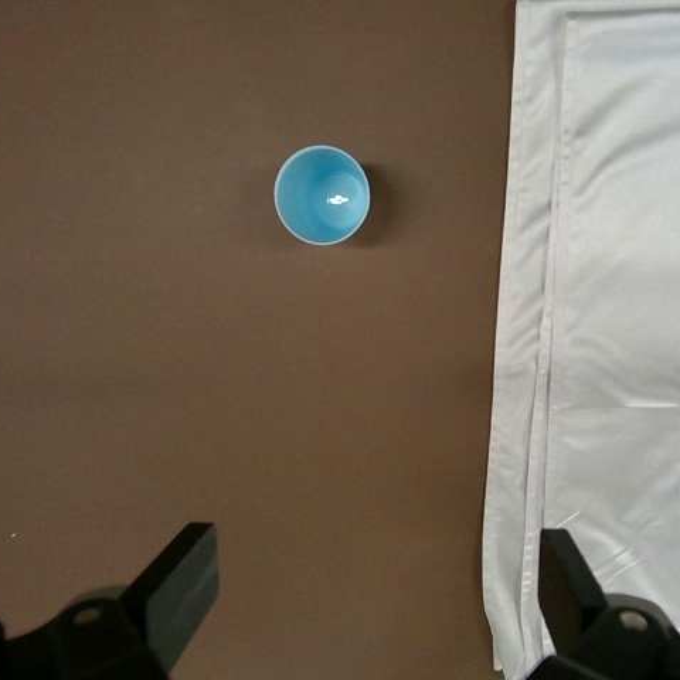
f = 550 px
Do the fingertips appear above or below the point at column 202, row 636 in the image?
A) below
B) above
B
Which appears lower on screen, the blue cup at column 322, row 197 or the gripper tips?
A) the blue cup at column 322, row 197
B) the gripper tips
B
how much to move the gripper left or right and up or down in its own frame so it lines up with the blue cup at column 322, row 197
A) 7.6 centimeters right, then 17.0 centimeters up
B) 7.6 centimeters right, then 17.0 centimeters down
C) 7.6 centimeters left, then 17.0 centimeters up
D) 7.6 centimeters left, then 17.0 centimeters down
C
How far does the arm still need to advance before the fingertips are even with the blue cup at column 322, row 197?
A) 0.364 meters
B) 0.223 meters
A
